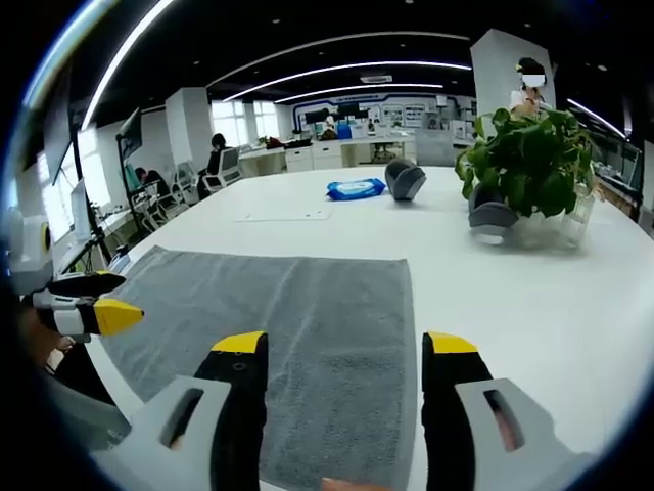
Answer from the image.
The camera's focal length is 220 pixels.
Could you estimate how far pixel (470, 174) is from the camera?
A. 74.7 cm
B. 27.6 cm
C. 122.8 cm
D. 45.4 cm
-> D
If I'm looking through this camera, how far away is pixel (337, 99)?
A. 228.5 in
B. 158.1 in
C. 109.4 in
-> A
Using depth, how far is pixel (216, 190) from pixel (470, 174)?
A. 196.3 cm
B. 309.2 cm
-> B
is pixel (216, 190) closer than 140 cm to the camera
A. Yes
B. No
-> B
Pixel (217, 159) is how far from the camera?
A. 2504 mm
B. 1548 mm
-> A
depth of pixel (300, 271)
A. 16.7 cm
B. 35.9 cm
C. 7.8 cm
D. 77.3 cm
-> B
